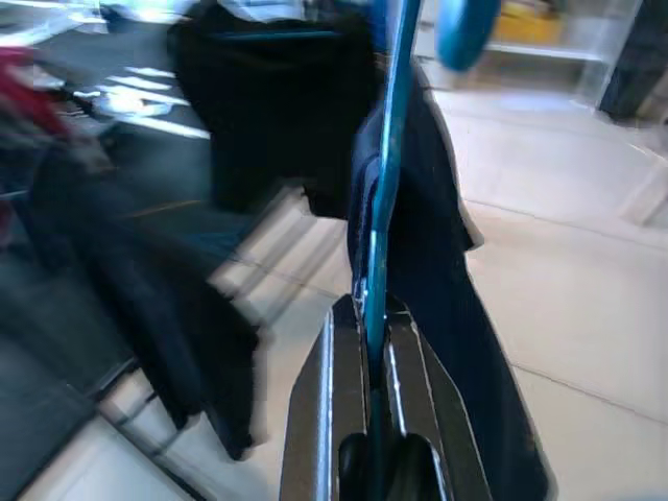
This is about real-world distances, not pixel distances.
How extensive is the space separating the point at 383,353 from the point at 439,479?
2.5cm

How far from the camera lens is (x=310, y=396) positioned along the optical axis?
7.2cm

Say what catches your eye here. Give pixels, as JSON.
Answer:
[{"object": "wire", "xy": [381, 252]}]

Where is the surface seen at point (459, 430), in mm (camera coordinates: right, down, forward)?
(19, 28, 66)

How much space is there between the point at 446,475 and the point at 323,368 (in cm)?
2.6

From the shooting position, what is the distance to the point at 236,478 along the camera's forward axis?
86.2 cm

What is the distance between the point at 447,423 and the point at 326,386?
0.066 ft

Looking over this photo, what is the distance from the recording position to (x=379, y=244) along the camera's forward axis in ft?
0.32

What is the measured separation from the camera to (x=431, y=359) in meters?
0.08

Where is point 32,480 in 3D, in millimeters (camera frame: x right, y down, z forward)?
(-657, 505, 922)

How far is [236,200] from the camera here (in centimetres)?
81.9

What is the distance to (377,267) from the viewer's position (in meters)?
0.09

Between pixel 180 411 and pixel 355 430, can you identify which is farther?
pixel 180 411

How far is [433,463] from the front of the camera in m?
0.06

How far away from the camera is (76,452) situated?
0.95 m
